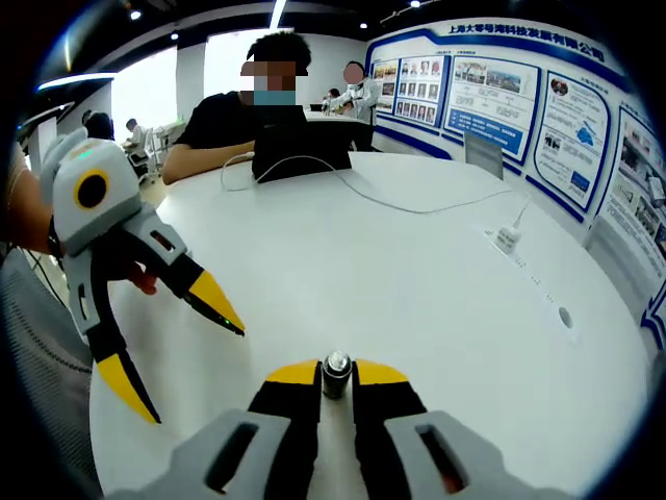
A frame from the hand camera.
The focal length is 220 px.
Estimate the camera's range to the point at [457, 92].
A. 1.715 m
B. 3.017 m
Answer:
A
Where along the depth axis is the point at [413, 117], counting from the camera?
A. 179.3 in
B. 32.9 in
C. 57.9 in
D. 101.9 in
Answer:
D
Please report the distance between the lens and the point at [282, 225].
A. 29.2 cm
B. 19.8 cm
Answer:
A
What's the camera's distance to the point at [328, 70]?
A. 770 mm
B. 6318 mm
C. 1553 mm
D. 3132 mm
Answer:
D
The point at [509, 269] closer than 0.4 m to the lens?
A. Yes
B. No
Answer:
A
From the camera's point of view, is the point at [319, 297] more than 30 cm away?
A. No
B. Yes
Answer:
A
